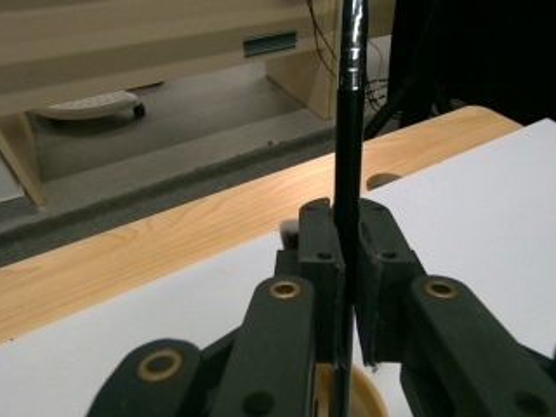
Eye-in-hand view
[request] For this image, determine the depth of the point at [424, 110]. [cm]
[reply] It's 140.7 cm away.
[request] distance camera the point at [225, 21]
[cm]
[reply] Its depth is about 123.5 cm.
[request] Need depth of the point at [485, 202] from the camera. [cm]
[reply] Estimated at 34.6 cm.
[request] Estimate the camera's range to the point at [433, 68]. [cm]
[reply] It's 126.9 cm away.
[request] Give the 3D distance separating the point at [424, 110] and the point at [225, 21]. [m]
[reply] About 0.789 m, straight-line.
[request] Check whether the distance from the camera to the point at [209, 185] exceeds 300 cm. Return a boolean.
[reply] False
